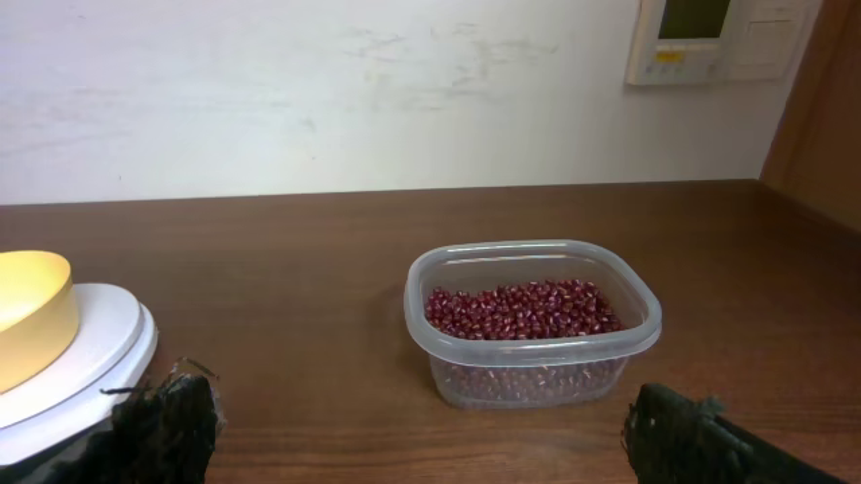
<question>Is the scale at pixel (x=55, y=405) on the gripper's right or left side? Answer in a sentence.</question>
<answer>With respect to the fingers, the scale at pixel (x=55, y=405) is located on the left.</answer>
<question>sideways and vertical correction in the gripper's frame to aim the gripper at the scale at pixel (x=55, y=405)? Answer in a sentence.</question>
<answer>The in-plane displacement from the gripper axis to the scale at pixel (x=55, y=405) amounts to 231 mm to the left and 133 mm down.</answer>
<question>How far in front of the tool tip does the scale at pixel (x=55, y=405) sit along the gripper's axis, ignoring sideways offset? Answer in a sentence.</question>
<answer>In the pointing direction, the distance still to close between the jaws and the scale at pixel (x=55, y=405) is 128 mm.</answer>
